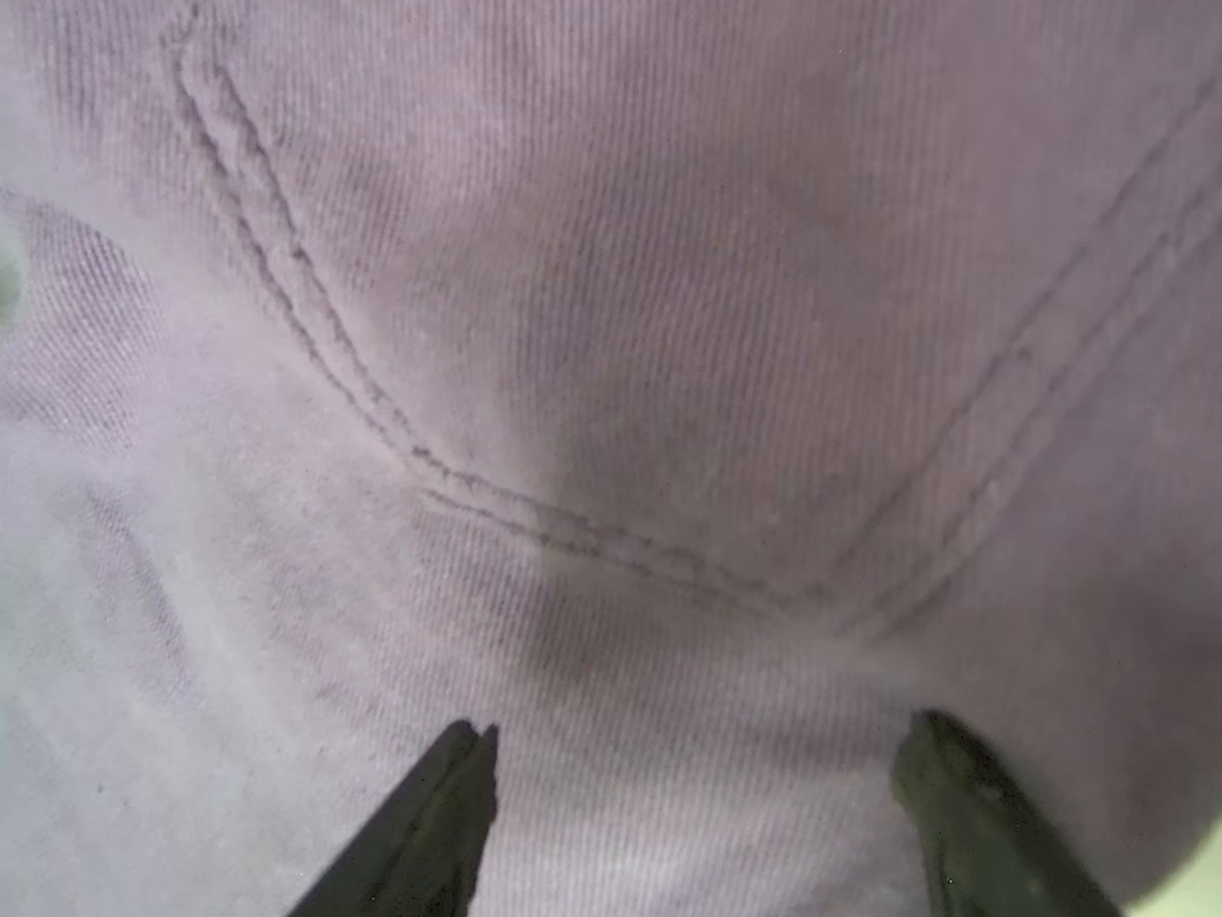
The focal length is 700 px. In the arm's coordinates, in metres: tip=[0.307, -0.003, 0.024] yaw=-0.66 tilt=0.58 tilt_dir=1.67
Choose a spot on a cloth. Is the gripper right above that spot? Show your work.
Cloth: pixel (754, 243)
Spot straight below the gripper: (738, 713)
Offset right in the picture ≈ 0.003 m
Offset up in the picture ≈ 0.065 m
Picture right, in the arm's axes = (cos(yaw), sin(yaw)) = (cos(-0.66), sin(-0.66)) = (0.790, -0.613)
Picture up, in the arm's axes = (-sin(yaw), cos(yaw)) = (0.613, 0.790)
Move = offset right × picture right + offset up × picture up = 0.003 × (0.790, -0.613) + 0.065 × (0.613, 0.790) = (0.042, 0.050) m
Target = tip + move = (0.307, -0.003) + (0.042, 0.050) = (0.349, 0.047) m
Distance to move = √(0.042² + 0.050²) = 0.065 m
Lined up (within 0.02 m)? 0.065 ≥ 0.02, so no
